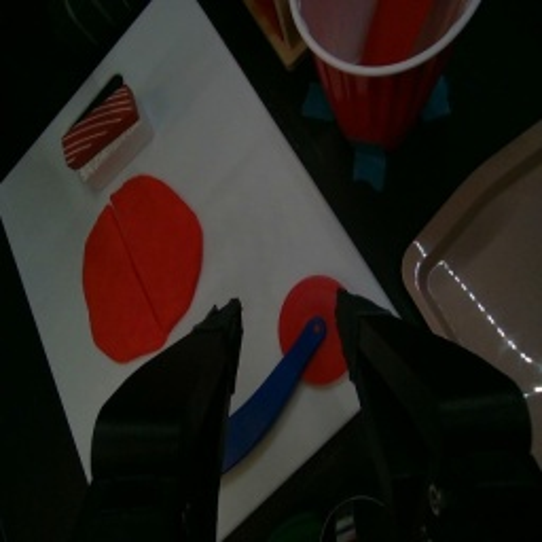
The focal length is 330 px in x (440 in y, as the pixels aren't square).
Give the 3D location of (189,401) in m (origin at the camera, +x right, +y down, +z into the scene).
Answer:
(-0.019, 0.022, 0.076)

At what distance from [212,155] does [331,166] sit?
0.318ft

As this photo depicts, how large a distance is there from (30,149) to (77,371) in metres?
0.194

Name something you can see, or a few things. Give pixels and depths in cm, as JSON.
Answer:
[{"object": "sushi", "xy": [106, 121], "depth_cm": 27.0}, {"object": "pale tray", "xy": [485, 255], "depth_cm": 20.1}]

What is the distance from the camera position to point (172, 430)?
0.231 feet

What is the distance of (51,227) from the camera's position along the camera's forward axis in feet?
1.028

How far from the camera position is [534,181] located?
0.654 ft

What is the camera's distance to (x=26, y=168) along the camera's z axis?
1.115 feet

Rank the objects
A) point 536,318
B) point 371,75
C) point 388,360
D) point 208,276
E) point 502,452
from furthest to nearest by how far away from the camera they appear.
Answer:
point 208,276, point 536,318, point 371,75, point 388,360, point 502,452

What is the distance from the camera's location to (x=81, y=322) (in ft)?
0.926

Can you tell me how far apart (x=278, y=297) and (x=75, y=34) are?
28.9 centimetres

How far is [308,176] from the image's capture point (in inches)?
9.54

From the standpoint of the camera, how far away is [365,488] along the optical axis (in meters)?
0.197

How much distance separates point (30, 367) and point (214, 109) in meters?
0.236

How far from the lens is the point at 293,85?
0.856 ft

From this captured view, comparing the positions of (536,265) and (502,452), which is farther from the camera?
(536,265)

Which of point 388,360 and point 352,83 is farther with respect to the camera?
point 352,83

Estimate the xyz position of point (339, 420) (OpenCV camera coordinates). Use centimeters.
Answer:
(4.3, 7.0, 20.8)
